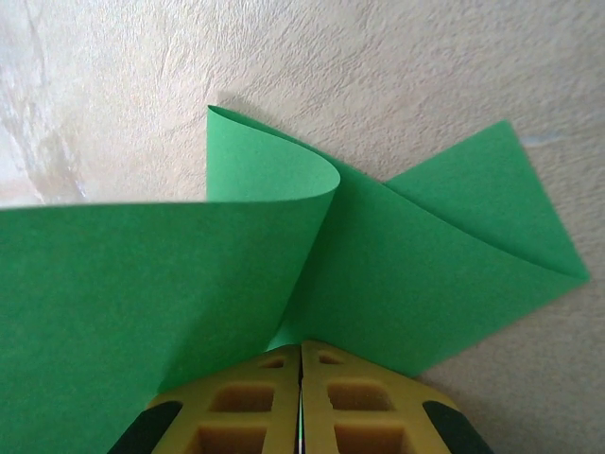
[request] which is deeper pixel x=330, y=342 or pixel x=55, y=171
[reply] pixel x=55, y=171
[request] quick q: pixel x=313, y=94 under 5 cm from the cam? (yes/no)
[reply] no
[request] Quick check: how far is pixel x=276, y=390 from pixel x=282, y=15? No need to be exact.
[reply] 7 cm
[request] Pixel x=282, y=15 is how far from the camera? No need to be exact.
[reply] 6 cm
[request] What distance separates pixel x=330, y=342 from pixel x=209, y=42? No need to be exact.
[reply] 7 cm
